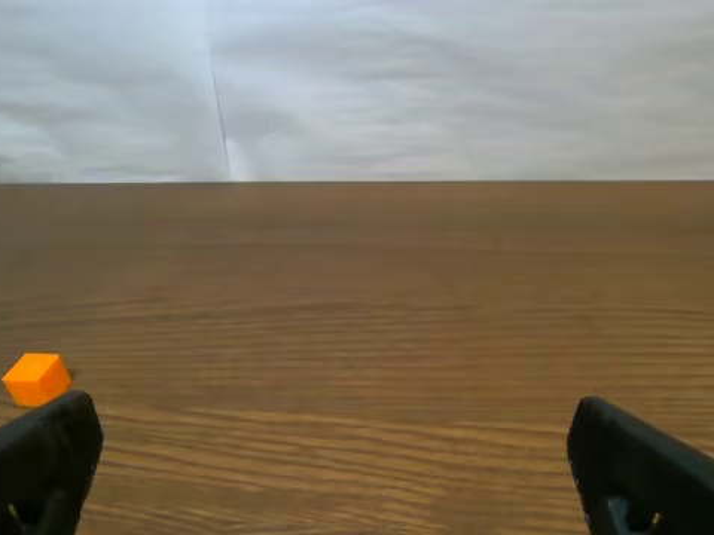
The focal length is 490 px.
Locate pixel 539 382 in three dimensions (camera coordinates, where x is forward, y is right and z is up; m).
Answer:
(0.337, 0.124, -0.079)

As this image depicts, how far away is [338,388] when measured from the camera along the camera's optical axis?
13.26 inches

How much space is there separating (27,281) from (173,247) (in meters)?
0.142

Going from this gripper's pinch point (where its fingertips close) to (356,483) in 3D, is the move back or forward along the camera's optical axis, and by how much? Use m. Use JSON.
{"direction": "forward", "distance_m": 0.175}

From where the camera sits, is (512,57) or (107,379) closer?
(107,379)

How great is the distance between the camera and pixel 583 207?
0.558m

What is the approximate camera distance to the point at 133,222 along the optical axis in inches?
22.10

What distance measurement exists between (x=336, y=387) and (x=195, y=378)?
104mm

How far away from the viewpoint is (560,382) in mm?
337

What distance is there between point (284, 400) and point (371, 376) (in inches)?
2.48

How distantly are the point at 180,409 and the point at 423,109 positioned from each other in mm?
433

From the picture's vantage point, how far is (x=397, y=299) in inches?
16.65

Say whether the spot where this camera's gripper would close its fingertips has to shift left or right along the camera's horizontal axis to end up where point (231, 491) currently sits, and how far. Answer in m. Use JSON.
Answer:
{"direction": "left", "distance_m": 0.067}

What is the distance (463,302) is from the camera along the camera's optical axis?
1.366 ft

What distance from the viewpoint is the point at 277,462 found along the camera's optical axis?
286 mm

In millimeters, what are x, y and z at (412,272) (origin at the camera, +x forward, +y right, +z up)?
(458, 51, -5)

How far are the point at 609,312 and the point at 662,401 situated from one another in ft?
0.305

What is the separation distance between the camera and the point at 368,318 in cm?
40.2

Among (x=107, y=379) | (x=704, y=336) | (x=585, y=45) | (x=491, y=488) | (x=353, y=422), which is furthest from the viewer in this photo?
(x=585, y=45)

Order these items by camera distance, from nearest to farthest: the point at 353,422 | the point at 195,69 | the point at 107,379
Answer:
1. the point at 353,422
2. the point at 107,379
3. the point at 195,69

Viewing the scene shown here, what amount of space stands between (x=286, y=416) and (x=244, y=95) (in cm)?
42.1

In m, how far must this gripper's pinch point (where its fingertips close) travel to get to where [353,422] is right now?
0.223

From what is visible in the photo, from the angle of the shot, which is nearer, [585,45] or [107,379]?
[107,379]

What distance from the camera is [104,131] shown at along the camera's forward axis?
2.058 feet

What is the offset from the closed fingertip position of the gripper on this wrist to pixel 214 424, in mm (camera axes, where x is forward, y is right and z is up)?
(213, -88, -71)

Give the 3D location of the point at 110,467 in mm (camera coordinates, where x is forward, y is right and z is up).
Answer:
(283, -148, -121)

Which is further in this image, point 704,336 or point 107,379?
point 704,336
